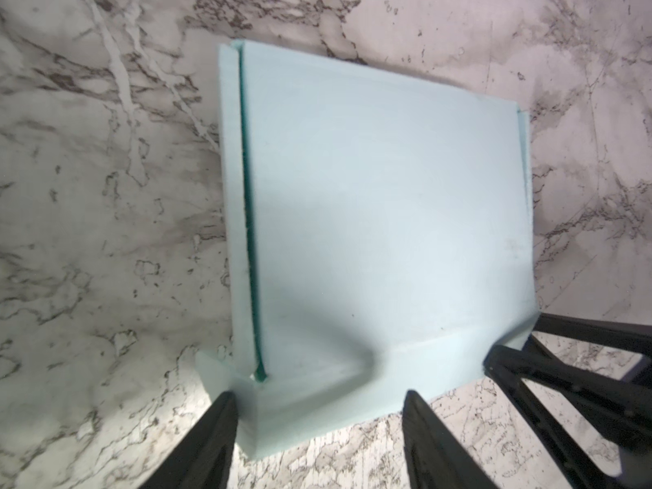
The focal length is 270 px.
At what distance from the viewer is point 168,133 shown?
116 millimetres

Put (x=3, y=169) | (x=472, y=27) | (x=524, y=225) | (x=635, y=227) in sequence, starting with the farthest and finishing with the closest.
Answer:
(x=635, y=227) → (x=472, y=27) → (x=524, y=225) → (x=3, y=169)

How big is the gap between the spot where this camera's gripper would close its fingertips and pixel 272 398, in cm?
1.6

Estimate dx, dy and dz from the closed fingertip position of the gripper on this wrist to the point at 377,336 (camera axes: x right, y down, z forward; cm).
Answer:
(2.3, -2.0, 1.1)

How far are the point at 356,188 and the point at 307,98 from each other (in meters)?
0.035

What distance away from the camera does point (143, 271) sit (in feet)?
0.365

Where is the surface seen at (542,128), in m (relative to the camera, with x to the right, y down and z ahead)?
(0.174, -0.087, 0.228)

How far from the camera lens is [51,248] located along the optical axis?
0.099m

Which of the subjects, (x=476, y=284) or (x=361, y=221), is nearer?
(x=361, y=221)

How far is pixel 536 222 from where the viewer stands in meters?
0.225

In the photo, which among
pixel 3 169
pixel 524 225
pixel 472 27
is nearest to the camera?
pixel 3 169

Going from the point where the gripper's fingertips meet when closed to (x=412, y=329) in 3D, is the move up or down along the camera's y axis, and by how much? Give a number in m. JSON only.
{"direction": "up", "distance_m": 0.021}

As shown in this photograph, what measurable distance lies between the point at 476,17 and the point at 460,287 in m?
0.183

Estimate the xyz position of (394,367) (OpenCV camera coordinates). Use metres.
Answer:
(0.027, 0.046, 0.108)

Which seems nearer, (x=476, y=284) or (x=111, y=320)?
(x=111, y=320)

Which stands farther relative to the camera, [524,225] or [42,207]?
[524,225]

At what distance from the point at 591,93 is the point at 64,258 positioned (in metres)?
0.398

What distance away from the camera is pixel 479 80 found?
0.197m

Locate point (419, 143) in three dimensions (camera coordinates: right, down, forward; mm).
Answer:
(41, -41, 122)

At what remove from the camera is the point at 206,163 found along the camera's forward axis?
0.122 meters

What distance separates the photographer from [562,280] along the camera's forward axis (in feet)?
0.792

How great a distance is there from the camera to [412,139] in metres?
0.120

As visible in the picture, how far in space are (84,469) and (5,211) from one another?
0.313 feet

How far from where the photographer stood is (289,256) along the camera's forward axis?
93 mm

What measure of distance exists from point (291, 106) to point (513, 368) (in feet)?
0.497

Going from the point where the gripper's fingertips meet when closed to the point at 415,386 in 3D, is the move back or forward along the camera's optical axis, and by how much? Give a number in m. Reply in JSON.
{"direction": "forward", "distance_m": 0.024}

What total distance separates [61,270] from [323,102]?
0.115 m
